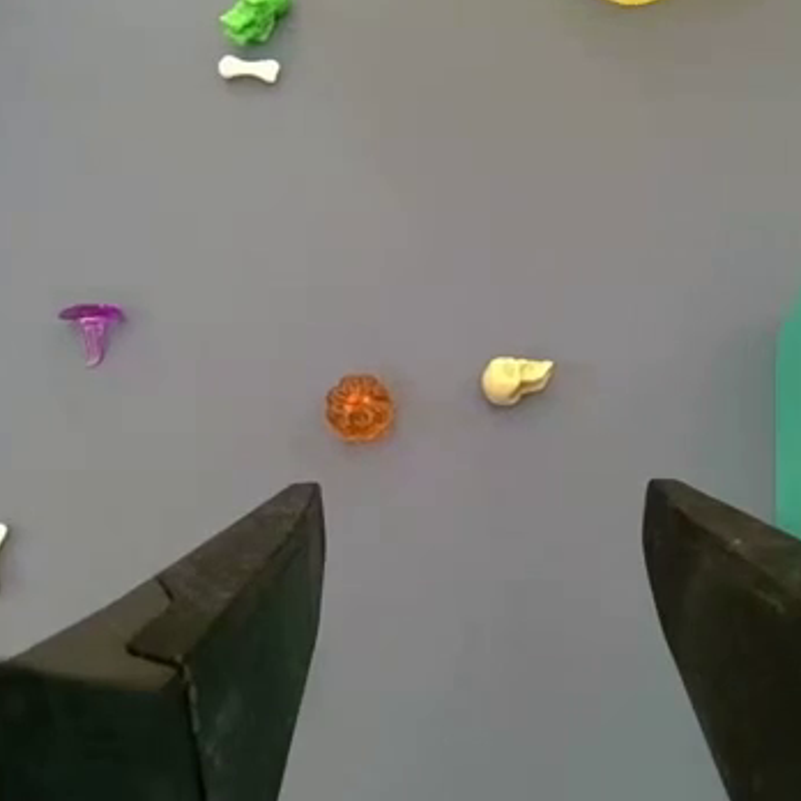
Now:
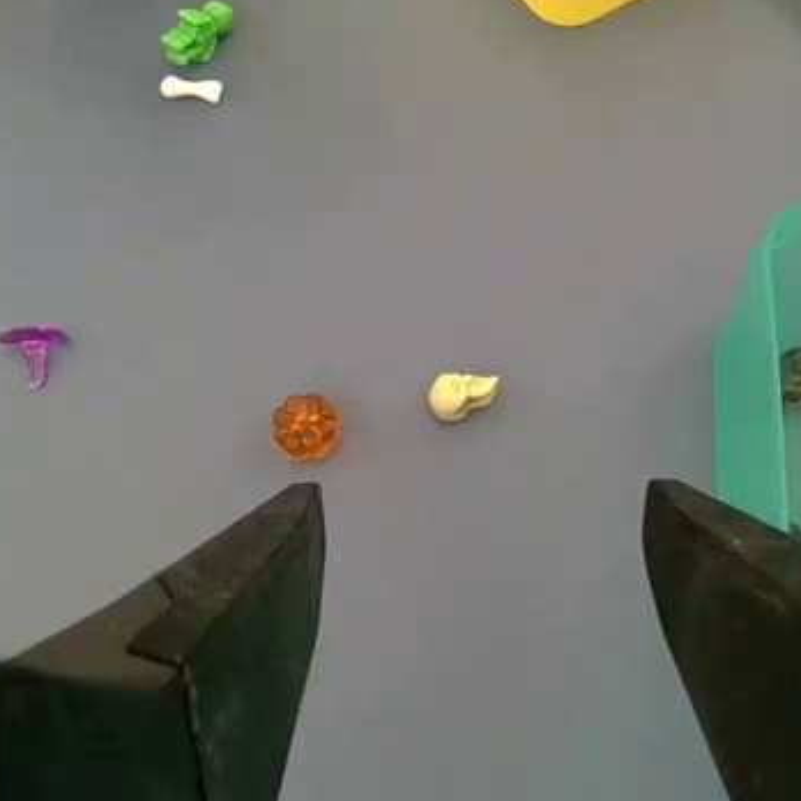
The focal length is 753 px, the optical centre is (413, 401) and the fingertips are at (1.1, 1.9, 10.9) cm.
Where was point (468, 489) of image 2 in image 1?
[520, 475]
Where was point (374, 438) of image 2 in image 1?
[427, 421]
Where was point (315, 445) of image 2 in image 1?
[367, 426]
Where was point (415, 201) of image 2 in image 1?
[471, 183]
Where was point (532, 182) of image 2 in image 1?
[591, 165]
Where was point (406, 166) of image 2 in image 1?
[463, 148]
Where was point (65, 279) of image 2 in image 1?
[125, 256]
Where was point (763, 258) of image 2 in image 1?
out of view
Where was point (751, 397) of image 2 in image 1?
out of view
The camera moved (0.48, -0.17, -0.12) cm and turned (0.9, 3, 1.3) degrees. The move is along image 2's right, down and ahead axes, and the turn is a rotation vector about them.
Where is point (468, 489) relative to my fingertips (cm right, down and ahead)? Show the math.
Same point in image 1: (520, 475)
Lens distortion: small
With the camera's turn undone = (520, 475) rotated by (-0.9, -3, -1.3) degrees = (482, 484)
Shift in x = 482 - 468 = 14 px
Pixels from centre = 482 - 413 = 69 px
Depth = (focal length * move right - pixels from centre * move ahead) / shift = (753 * 0.48 - 69 * (-0.12)) / 14 = (361.44 - (-8.28)) / 14 = 369.72 / 14 = 26.4 cm
Right of the camera = (x - centre x) * depth / focal length = (468 - 413) * 26.4 / 753 = 1.9 cm
Down from the camera = (y - centre y) * depth / focal length = (489 - 401) * 26.4 / 753 = 3.1 cm
From the fingertips = (right, down, depth) - fingertips = (1.9, 3.1, 26.4) - (1.1, 1.9, 10.9) = (0.8, 1.2, 15.5) cm
Would closing now pinch that exact spot? no
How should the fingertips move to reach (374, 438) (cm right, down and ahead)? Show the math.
Same point in image 1: (427, 421)
Lens distortion: small
With the camera's turn undone = (427, 421) rotated by (-0.9, -3, -1.3) degrees = (388, 433)
Shift in x = 388 - 374 = 14 px
Pixels from centre = 388 - 413 = -25 px
Depth = (focal length * move right - pixels from centre * move ahead) / shift = (753 * 0.48 - (-25) * (-0.12)) / 14 = (361.44 - 3) / 14 = 358.44 / 14 = 25.6 cm
Right of the camera = (x - centre x) * depth / focal length = (374 - 413) * 25.6 / 753 = -1.3 cm
Down from the camera = (y - centre y) * depth / focal length = (438 - 401) * 25.6 / 753 = 1.3 cm
From the fingertips = (right, down, depth) - fingertips = (-1.3, 1.3, 25.6) - (1.1, 1.9, 10.9) = (-2.4, -0.6, 14.7) cm
Would closing now pinch that exact spot? no
